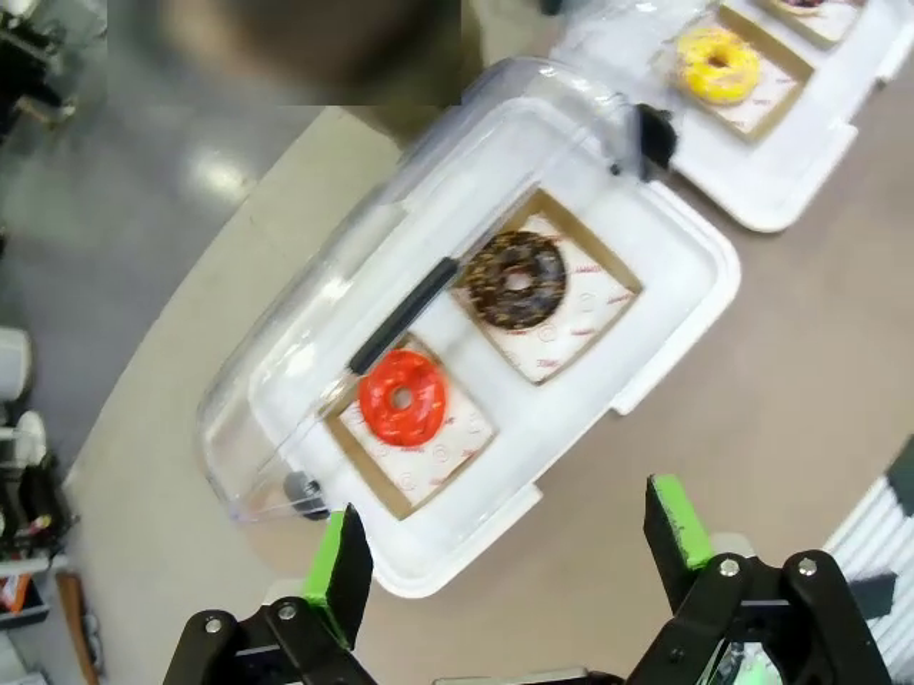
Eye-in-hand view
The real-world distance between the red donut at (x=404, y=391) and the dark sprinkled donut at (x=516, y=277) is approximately 0.150 m.
